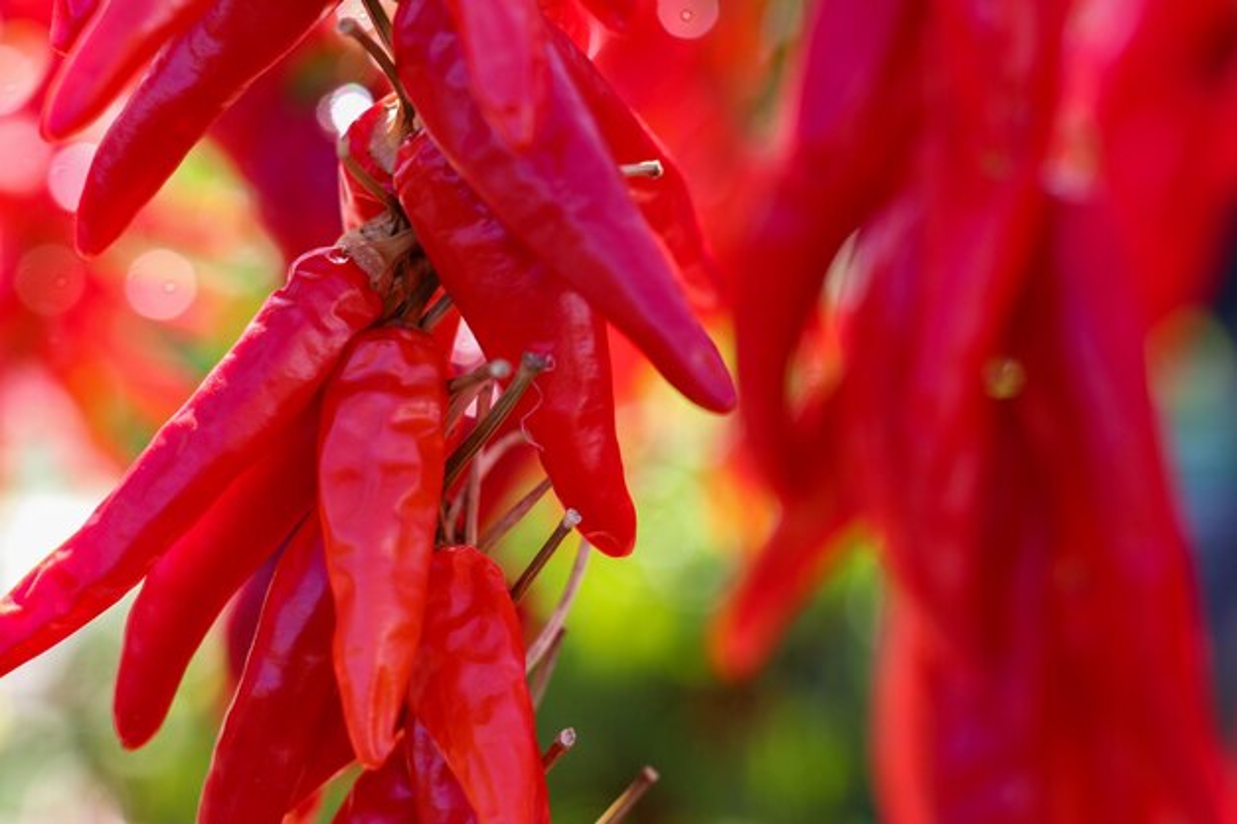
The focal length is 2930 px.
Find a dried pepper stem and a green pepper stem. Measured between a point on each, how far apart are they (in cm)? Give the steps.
Dried pepper stem: at (560, 609), depth ≈ 65.7 cm
Green pepper stem: at (493, 417), depth ≈ 60.8 cm
Offset in the image plane ≈ 4.5 cm
Depth offset = 65.7 - 60.8 = 4.9 cm
Straight-line distance = √(offset in the image plane² + depth offset²) = √(4.5² + 4.9²) = 6.7 cm
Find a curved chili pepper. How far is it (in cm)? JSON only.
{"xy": [382, 520], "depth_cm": 57.8}
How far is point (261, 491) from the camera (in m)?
0.608
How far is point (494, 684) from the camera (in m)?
0.602
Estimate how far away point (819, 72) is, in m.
0.880
